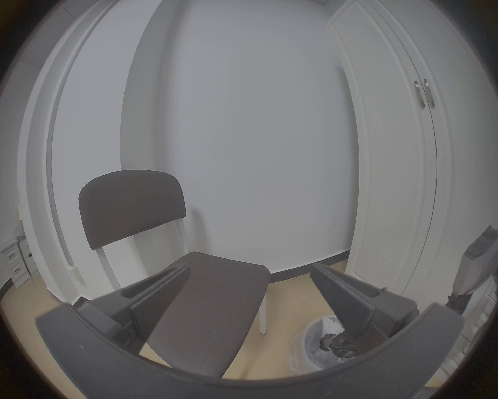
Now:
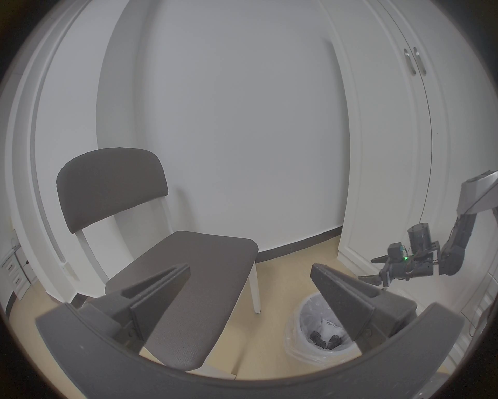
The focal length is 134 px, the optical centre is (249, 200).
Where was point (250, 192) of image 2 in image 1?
[263, 218]
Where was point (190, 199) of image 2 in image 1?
[205, 221]
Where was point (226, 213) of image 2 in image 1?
[238, 236]
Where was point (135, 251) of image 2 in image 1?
[151, 269]
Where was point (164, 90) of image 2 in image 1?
[186, 115]
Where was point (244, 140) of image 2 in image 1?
[259, 168]
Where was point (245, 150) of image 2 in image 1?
[260, 178]
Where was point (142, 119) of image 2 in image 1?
[163, 141]
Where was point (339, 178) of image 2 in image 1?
[347, 204]
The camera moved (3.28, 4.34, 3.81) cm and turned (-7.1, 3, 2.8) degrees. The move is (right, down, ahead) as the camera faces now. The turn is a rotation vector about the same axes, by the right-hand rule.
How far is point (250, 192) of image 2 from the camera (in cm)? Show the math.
Match in image 1: (263, 218)
Lens distortion: small
Corrected for the turn = (263, 218) rotated by (7.1, -3, -2.8) degrees = (256, 201)
Disparity in y = 201 - 192 = 9 px, too small to triangulate
Estimated depth: about 73.1 cm
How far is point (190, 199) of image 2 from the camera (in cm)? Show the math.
Match in image 1: (205, 221)
Lens distortion: small
Corrected for the turn = (205, 221) rotated by (7.1, -3, -2.8) degrees = (198, 207)
Disparity in x = 198 - 190 = 8 px, too small to triangulate
Estimated depth: about 66.8 cm
